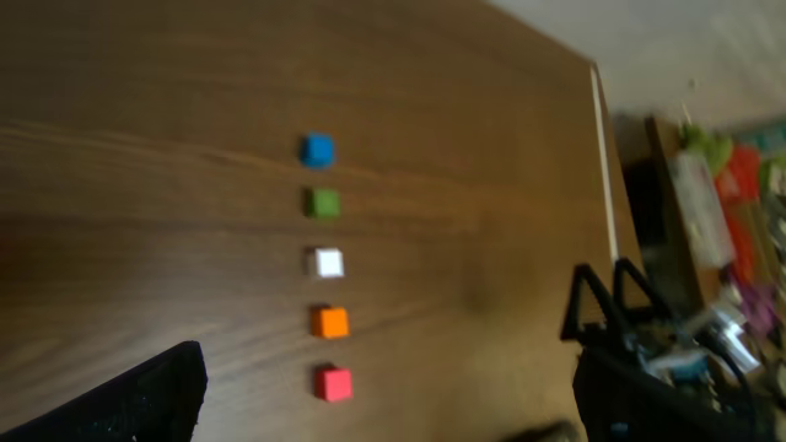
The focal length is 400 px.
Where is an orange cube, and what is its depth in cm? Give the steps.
Position in the image: (332, 321)
Edges: (313, 322), (348, 322)
Apparent size = 348 - 313 = 35 px
True size ~ 3.4 cm
Depth = focal length * true size / apparent size = 400 * 3.4 / 35 = 38.9 cm
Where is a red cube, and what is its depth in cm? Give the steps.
Position in the image: (334, 378)
Edges: (316, 386), (350, 382)
Apparent size = sqrt((350 - 316)**2 + (386 - 382)**2) = 34 px
True size ~ 3.3 cm
Depth = focal length * true size / apparent size = 400 * 3.3 / 34 = 38.8 cm
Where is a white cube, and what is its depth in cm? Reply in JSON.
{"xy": [328, 258], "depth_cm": 40.8}
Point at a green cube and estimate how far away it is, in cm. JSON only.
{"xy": [323, 201], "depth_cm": 41.7}
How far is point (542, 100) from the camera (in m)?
0.80
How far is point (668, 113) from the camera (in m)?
1.31
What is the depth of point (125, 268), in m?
0.32
